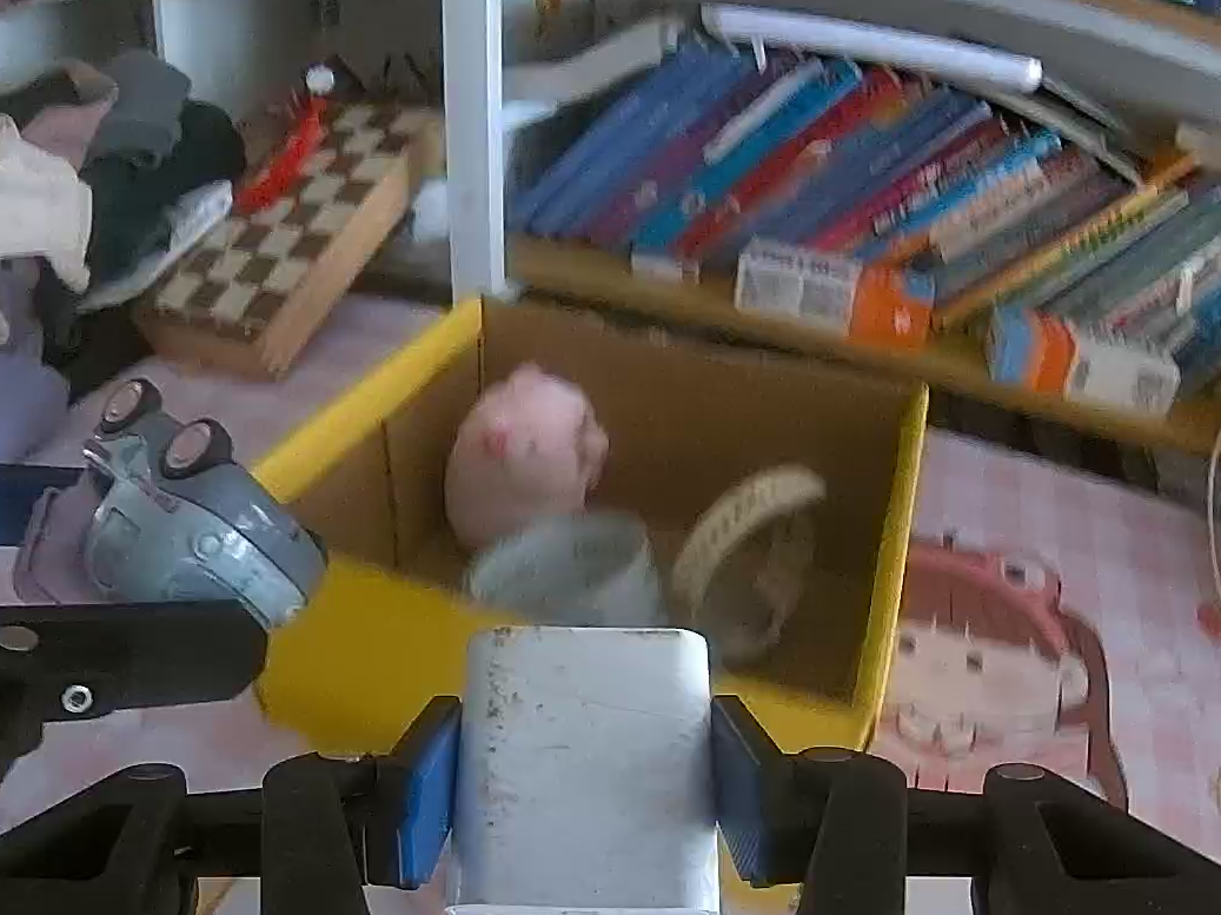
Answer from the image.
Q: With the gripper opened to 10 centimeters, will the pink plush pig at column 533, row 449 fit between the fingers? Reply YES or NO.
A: YES
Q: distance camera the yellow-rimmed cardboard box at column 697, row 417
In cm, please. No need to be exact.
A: About 44 centimeters
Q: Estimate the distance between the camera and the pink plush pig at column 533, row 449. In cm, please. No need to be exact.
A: About 39 centimeters
